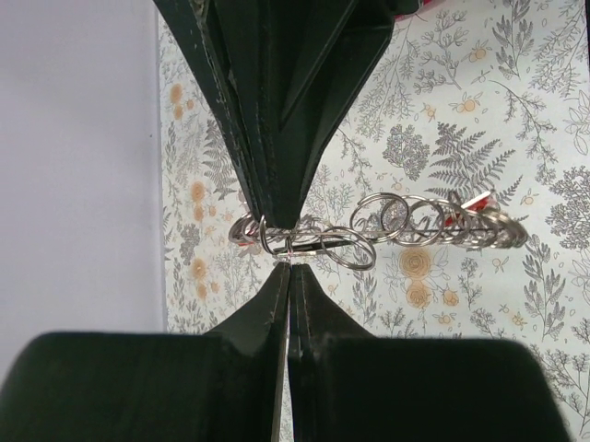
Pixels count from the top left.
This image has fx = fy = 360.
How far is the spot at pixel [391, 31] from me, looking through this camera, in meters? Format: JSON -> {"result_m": 0.119}
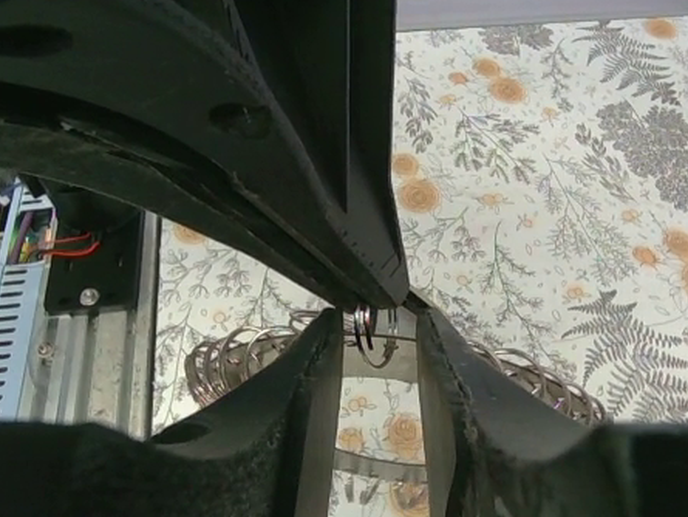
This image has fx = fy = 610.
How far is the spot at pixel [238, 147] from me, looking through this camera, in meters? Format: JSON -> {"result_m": 0.094}
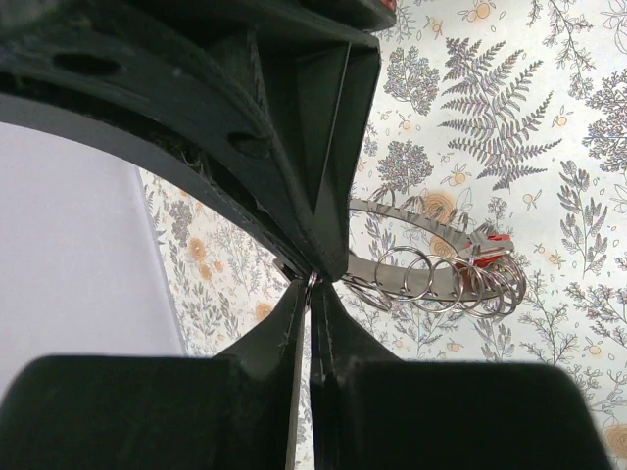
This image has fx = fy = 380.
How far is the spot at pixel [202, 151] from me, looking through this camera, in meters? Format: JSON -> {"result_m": 0.084}
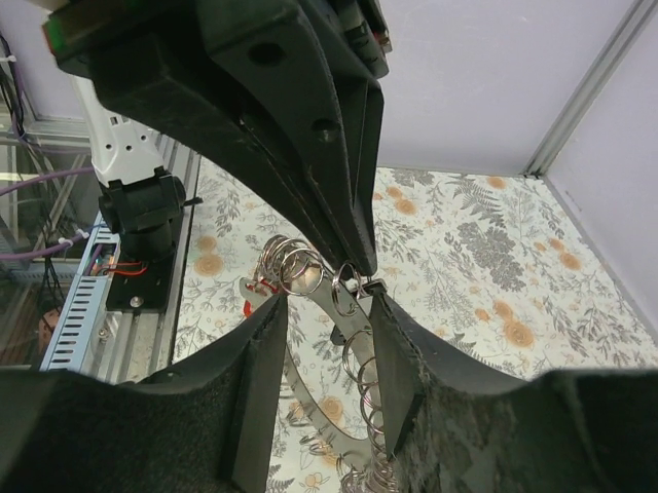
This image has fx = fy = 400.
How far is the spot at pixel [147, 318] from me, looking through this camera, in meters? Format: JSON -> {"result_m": 0.494}
